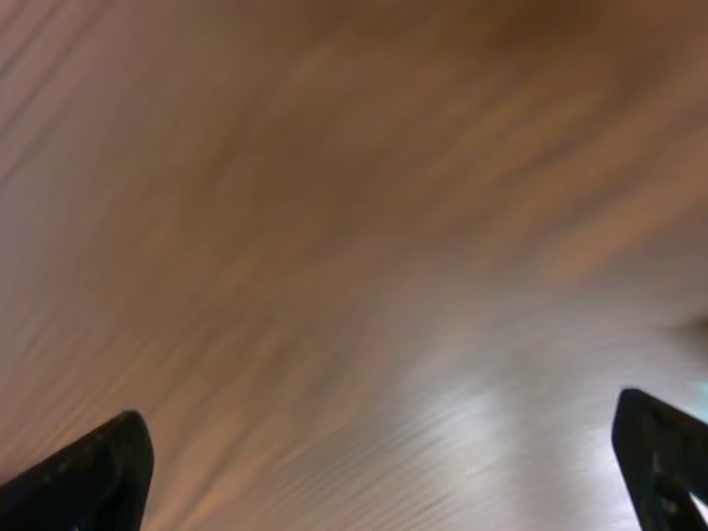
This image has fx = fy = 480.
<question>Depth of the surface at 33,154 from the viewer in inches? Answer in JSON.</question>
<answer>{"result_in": 8.9}</answer>
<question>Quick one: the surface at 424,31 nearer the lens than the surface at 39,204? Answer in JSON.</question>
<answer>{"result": true}</answer>
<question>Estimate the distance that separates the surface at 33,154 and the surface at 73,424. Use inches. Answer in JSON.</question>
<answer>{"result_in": 5.8}</answer>
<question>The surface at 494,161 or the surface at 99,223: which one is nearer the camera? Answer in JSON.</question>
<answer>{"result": "surface at 494,161"}</answer>
